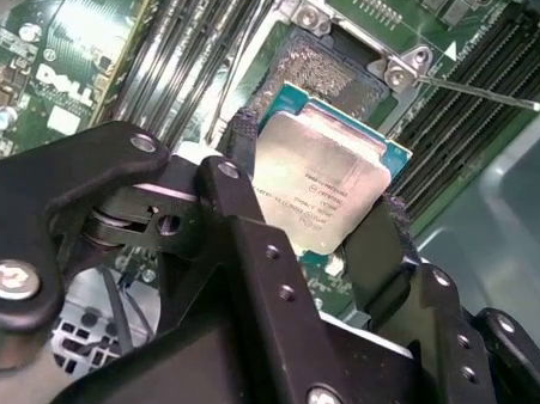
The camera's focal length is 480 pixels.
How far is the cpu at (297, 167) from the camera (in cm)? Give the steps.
True size: about 4.2 cm
Edges: (256, 143), (371, 210)
Size in the image = sqrt((371 - 256)^2 + (210 - 143)^2) = 133 px
Distance from the camera = focal length * true size / size in the image = 480 * 4.2 / 133 = 15.2 cm
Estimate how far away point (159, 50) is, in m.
0.20
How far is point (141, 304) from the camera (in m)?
0.31
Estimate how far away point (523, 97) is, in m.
0.21
